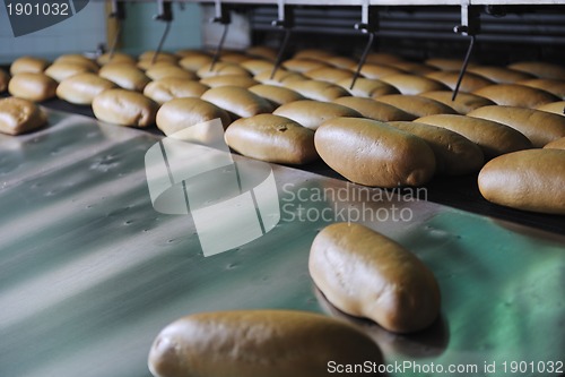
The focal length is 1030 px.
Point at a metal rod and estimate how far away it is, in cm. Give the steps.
Pixel: (463, 68)
Endpoints: (452, 100), (474, 35)
Size in pixels = sqrt((474 - 452)^2 + (100 - 35)^2) = 69 px
Physical size ≈ 16.6 cm
Depth = focal length * physical size / size in pixels = 1030 * 16.6 / 69 = 247.8 cm
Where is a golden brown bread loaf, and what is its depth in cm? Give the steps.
Pixel: (374, 277)
Endpoints: (313, 242), (437, 316)
Size in pixels = sqrt((437 - 313)^2 + (316 - 242)^2) = 144 px
Physical size ≈ 22.8 cm
Depth = focal length * physical size / size in pixels = 1030 * 22.8 / 144 = 163.1 cm
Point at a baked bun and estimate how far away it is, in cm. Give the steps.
Pixel: (124, 108)
Endpoints: (93, 103), (156, 112)
Size in pixels = sqrt((156 - 93)^2 + (112 - 103)^2) = 64 px
Physical size ≈ 16.0 cm
Depth = focal length * physical size / size in pixels = 1030 * 16.0 / 64 = 257.5 cm
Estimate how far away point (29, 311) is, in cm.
178.9
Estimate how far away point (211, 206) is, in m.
2.055
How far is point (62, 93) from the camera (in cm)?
293.3
